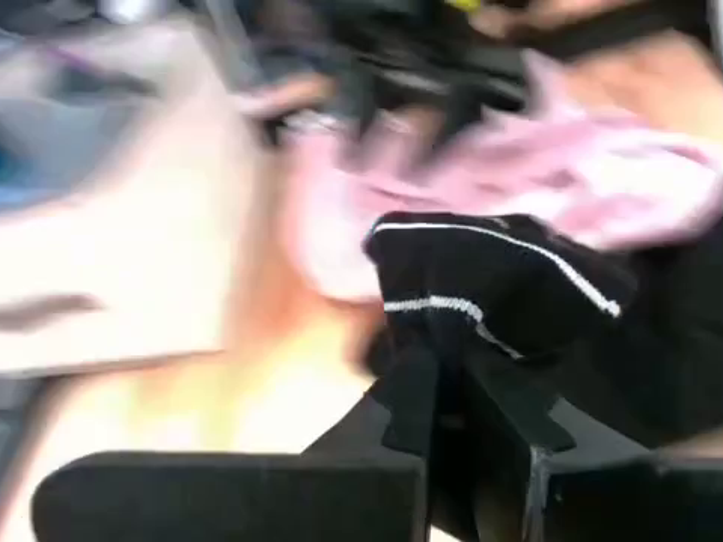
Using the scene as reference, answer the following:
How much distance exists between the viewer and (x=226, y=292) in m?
0.505

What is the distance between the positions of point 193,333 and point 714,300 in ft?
1.342

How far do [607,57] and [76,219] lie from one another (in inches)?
21.35

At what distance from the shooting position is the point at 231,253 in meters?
0.525

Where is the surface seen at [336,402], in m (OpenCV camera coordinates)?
(-0.019, 0.105, 0.388)

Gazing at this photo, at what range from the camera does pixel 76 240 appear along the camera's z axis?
1.194 feet

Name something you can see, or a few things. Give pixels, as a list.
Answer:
- black garment [506, 279]

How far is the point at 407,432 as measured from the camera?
6.2cm

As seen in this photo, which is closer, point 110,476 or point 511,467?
point 110,476

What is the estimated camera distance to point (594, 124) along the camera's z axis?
0.364 metres

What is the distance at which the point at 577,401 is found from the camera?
0.870 feet

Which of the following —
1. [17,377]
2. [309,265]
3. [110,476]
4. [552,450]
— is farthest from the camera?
[17,377]

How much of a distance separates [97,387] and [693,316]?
52.4 cm

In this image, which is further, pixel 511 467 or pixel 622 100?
pixel 622 100

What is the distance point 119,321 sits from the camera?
45.1 centimetres

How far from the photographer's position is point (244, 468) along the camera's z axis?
3.5cm

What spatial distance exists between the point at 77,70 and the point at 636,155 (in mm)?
572

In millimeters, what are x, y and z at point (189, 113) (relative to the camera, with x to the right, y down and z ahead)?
(-162, -149, 471)
